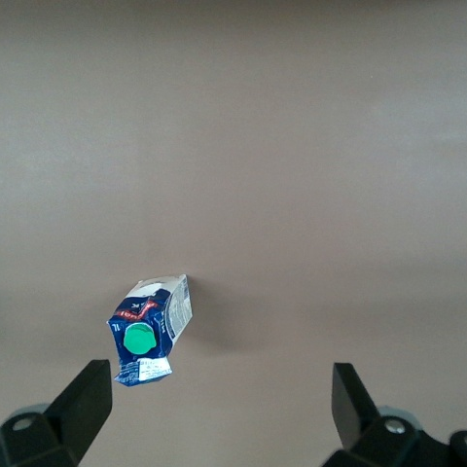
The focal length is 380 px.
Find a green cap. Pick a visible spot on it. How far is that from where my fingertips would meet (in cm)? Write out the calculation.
Where the fingertips would meet: pixel (225, 372), depth ≈ 16.4 cm
Green cap: pixel (138, 341), depth ≈ 40.1 cm
Forward = object depth - fingertip depth = 40.1 - 16.4 = 23.7 cm
Right of the fingertips ≈ -10.9 cm
Down from the fingertips ≈ 5.4 cm
Total distance = sqrt(forward^2 + right^2 + down^2) = sqrt(23.7^2 + (-10.9)^2 + 5.4^2) = 26.6 cm
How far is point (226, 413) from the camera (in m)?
0.620
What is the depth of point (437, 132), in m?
0.573
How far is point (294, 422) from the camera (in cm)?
62.4
